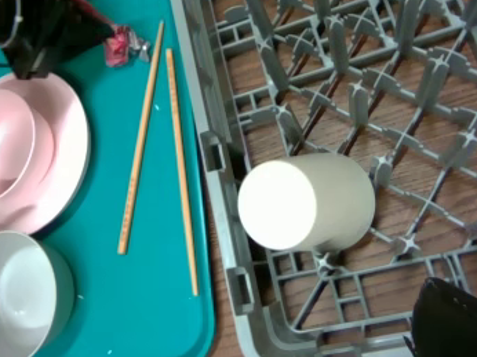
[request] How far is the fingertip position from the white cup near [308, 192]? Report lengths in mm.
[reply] Approximately 188 mm.
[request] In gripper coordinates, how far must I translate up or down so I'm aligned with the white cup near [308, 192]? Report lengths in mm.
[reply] 72 mm down.
